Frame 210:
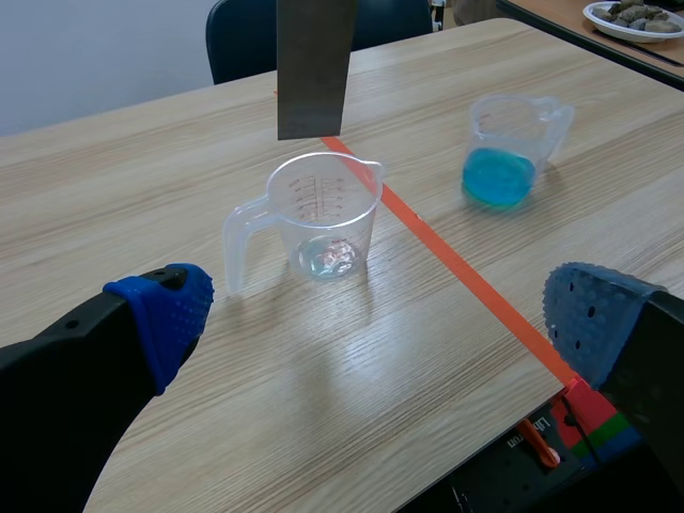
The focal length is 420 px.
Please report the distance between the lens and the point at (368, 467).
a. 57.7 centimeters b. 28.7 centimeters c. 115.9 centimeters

b

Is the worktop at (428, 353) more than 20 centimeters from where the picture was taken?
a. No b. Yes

b

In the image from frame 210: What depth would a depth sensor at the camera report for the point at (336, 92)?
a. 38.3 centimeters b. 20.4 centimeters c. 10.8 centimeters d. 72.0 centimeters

b

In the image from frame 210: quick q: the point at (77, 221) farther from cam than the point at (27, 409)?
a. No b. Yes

b

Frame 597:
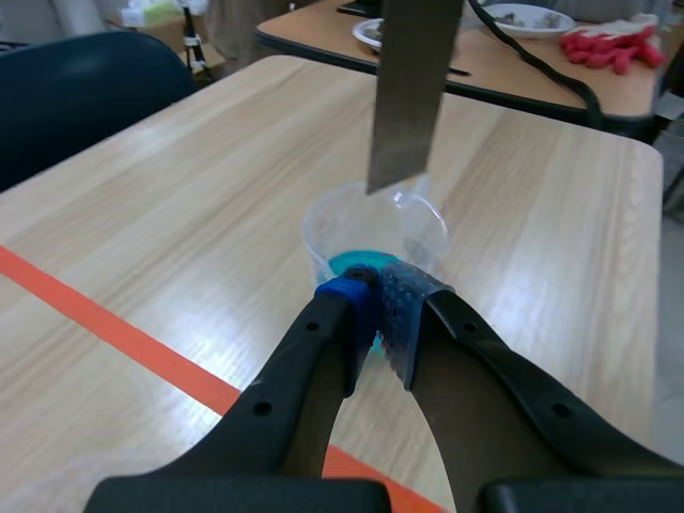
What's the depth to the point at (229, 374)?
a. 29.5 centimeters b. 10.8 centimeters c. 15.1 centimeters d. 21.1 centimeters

a

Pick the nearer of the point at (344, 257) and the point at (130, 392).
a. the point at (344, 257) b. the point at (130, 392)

b

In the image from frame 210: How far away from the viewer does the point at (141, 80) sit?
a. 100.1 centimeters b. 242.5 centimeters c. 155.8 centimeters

a

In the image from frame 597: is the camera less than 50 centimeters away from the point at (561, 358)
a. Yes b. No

a

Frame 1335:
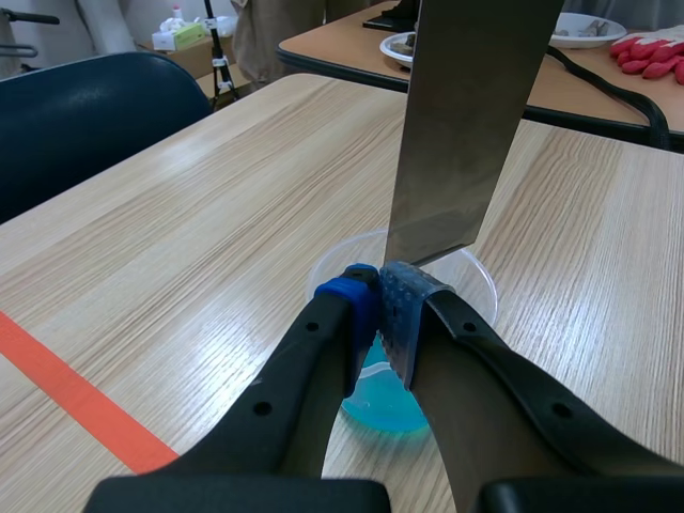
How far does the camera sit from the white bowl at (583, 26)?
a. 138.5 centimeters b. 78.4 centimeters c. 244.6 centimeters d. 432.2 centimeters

b

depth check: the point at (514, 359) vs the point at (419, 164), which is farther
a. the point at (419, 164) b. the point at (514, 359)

a

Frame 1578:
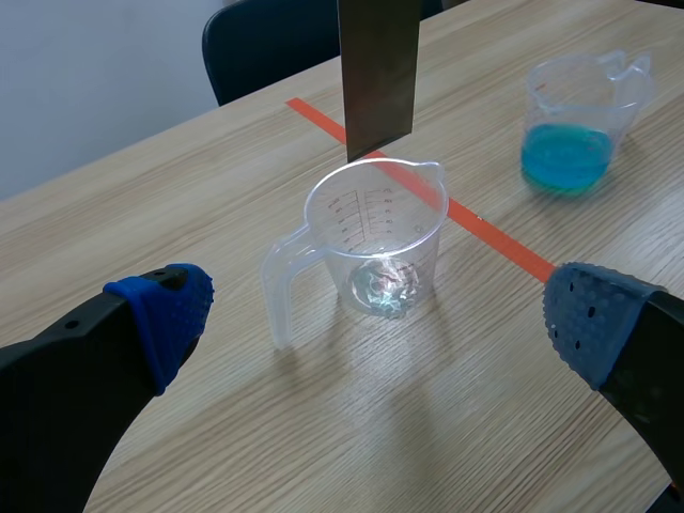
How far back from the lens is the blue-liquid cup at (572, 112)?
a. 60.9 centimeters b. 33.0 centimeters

b

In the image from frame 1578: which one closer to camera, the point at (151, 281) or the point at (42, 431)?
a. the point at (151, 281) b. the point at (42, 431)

b

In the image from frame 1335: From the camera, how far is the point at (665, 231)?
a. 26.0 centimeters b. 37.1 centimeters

b

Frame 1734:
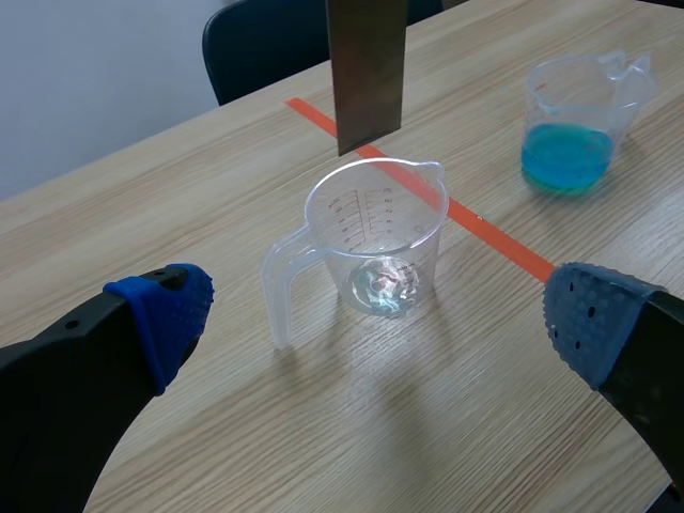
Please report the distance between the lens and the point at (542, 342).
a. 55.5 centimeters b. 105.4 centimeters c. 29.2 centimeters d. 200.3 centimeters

c

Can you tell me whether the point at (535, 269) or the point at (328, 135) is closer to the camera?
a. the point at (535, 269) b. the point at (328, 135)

a

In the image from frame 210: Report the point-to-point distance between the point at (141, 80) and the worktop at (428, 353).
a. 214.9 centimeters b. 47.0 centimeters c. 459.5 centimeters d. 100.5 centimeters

d

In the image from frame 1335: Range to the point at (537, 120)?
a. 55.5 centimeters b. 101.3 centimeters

a

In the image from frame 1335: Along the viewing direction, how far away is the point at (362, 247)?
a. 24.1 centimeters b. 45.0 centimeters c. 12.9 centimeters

a

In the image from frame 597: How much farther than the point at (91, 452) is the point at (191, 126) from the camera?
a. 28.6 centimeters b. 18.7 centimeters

a

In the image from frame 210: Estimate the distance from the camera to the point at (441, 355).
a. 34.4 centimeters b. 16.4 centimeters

a

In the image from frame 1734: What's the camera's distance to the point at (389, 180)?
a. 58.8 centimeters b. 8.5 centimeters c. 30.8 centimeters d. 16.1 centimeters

c

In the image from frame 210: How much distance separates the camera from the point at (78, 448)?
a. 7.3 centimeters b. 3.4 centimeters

a

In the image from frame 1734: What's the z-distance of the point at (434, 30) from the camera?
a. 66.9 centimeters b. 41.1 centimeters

a

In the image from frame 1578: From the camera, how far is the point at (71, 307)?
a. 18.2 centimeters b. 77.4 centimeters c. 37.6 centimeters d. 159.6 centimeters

c

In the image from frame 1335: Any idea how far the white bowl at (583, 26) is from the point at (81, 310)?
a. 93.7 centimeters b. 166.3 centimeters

a

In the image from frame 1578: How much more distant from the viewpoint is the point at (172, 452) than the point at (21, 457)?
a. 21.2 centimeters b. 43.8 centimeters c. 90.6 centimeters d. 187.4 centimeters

a

